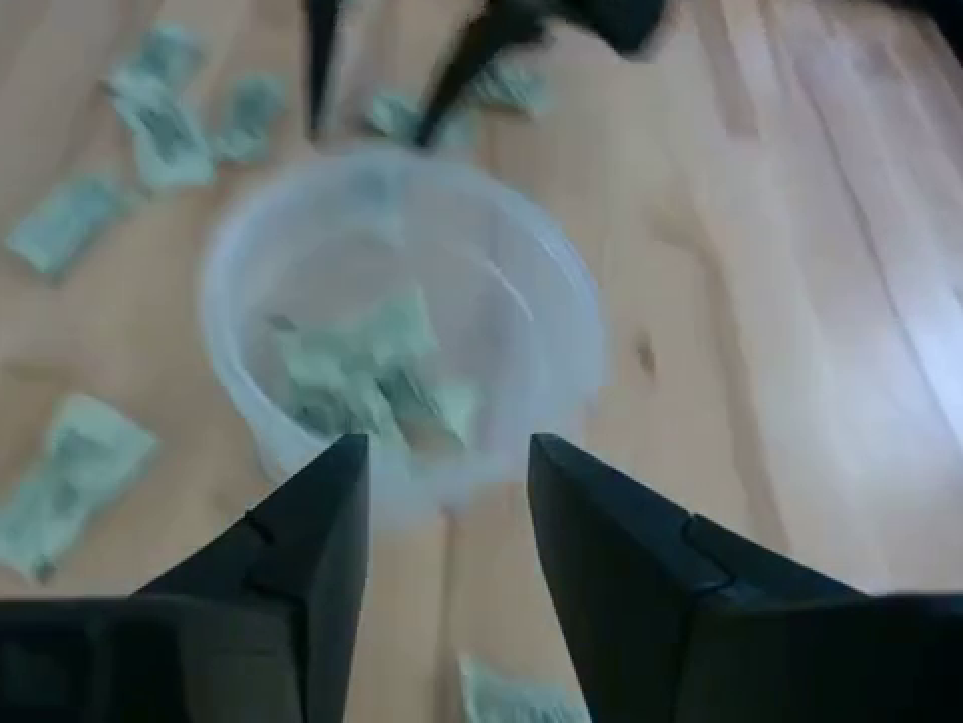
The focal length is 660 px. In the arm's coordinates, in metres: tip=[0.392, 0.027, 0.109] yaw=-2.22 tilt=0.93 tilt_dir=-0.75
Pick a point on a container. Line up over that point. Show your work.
Container: at (376, 221)
Spot straight below the gripper: (386, 615)
Gap right in the image ~ -0.012 m
Gap up in the image ~ 0.104 m
Image right, in the arm's axes = (cos(yaw), sin(yaw)) = (cos(-2.22), sin(-2.22)) = (-0.605, -0.797)
Image up, in the arm's axes = (-sin(yaw), cos(yaw)) = (0.797, -0.605)
Move = gap right * image right + gap up * image up = -0.012 * (-0.605, -0.797) + 0.104 * (0.797, -0.605) = (0.090, -0.053) m
New position = tip + move = (0.392, 0.027) + (0.090, -0.053) = (0.482, -0.026) m
Length of the move = sqrt(0.090**2 + (-0.053)**2) = 0.104 m
Lined up before moving (within 0.02 m)? 0.104 >= 0.02, so no
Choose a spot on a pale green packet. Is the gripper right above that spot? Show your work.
Pale green packet: at (91, 462)
Spot straight below the gripper: (386, 615)
Gap right in the image ~ -0.100 m
Gap up in the image ~ 0.044 m
Image right, in the arm's axes = (cos(yaw), sin(yaw)) = (cos(-2.22), sin(-2.22)) = (-0.605, -0.797)
Image up, in the arm's axes = (-sin(yaw), cos(yaw)) = (0.797, -0.605)
Move = gap right * image right + gap up * image up = -0.100 * (-0.605, -0.797) + 0.044 * (0.797, -0.605) = (0.096, 0.053) m
New position = tip + move = (0.392, 0.027) + (0.096, 0.053) = (0.488, 0.080) m
Length of the move = sqrt(0.096**2 + 0.053**2) = 0.110 m
Lined up (within 0.02 m)? 0.110 >= 0.02, so no
